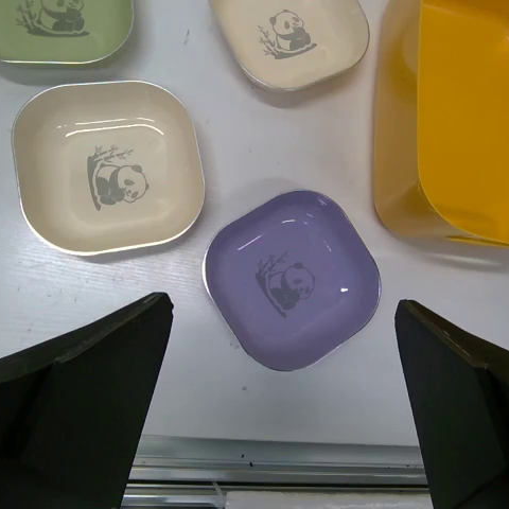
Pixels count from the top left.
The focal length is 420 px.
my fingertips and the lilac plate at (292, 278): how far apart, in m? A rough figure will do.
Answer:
0.25 meters
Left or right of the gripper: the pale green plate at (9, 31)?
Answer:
left
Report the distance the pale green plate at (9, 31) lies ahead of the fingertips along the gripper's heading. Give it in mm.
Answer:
299 millimeters
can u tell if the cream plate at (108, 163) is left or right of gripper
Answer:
left
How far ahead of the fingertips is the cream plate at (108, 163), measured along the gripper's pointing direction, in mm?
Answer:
218 millimeters
